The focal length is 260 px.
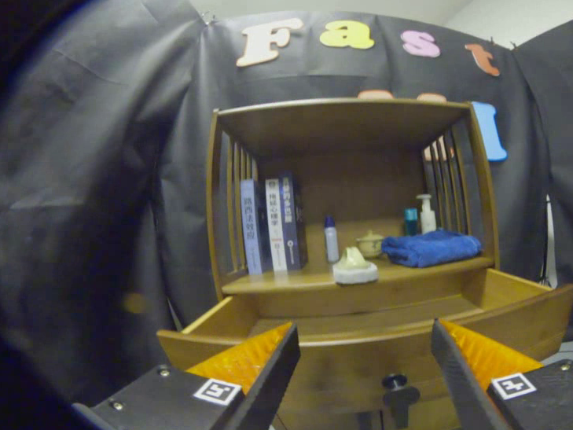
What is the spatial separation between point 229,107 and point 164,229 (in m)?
0.526

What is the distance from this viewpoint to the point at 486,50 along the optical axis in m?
0.800

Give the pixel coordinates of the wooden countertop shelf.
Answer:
(297, 275)

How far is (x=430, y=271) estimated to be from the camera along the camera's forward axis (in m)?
0.408

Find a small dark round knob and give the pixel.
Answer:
(394, 381)

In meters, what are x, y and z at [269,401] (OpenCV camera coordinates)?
(-0.015, 0.085, 0.079)

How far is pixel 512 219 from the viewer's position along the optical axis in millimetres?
737

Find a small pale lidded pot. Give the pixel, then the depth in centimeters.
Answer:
(370, 243), 65.3 centimeters

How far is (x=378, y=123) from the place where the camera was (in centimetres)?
55.6

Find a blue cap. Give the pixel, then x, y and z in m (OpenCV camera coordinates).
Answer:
(330, 222), at (0.121, 0.022, 0.705)

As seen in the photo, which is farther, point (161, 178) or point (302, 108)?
point (161, 178)

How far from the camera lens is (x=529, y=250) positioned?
2.433 ft

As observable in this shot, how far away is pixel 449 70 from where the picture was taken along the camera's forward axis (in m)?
0.803

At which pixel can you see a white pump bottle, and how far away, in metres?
(426, 214), 0.662 metres

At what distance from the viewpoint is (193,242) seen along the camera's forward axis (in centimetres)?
80.6

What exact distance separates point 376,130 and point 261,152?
0.343 metres

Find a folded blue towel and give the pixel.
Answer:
(431, 248)

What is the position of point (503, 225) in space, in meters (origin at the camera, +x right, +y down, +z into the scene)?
(0.841, 0.036, 0.749)

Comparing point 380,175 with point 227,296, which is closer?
point 227,296

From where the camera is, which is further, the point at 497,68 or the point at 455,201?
the point at 497,68

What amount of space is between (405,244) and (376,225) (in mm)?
294

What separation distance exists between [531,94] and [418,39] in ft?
2.401

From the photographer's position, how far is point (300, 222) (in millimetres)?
725
